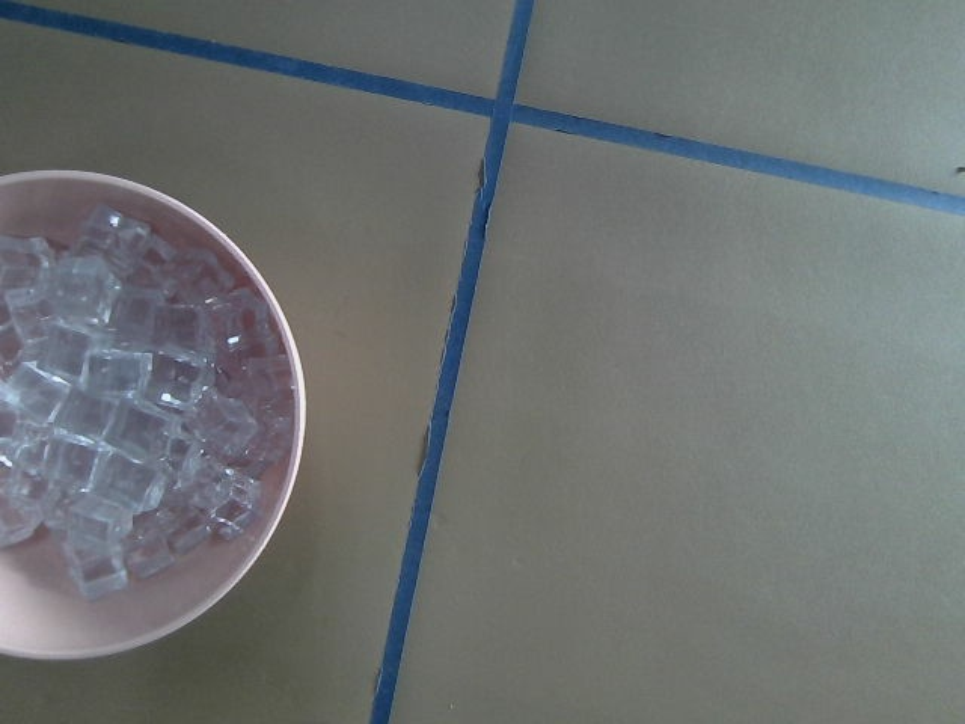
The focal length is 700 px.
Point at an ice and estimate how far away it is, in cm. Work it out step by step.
Pixel: (85, 285)
Opposite edges: (53, 290), (118, 290)
Size in the image = 118 - 53 = 65 px
True size ≈ 3.0 cm
Depth = focal length · true size / size in the image = 700 · 3.0 / 65 = 32.3 cm
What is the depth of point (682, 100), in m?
0.39
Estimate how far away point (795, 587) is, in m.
0.39
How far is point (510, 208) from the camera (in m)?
0.39
